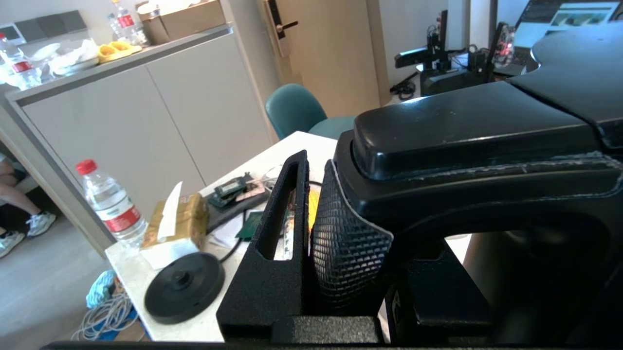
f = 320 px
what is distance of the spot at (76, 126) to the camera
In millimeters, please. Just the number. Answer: 1572
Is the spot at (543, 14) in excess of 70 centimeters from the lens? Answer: yes
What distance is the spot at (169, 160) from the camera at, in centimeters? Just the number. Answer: 196.5
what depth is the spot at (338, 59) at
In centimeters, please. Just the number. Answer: 268.6
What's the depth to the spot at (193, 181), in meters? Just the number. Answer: 2.104
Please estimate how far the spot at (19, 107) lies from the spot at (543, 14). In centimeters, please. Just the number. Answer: 231.0
